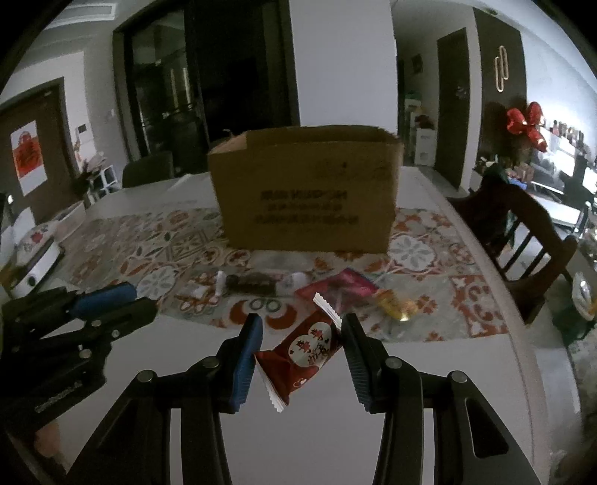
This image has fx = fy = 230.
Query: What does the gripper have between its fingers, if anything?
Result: A small red-and-white wrapped packet
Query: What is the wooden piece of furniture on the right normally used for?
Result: Sitting on
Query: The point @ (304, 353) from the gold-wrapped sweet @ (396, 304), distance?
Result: About 14.7 centimetres.
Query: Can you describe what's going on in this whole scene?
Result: A gripper is working over a white table with a patterned runner, where a cardboard box and several small wrapped items sit. Around the table is a room with dark doors, a wooden chair on the right and a cluttered area in the background.
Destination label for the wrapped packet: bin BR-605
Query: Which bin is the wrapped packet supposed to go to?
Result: The wrapped packet should go to bin BR-605.
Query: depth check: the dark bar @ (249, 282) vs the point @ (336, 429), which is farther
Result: The dark bar.
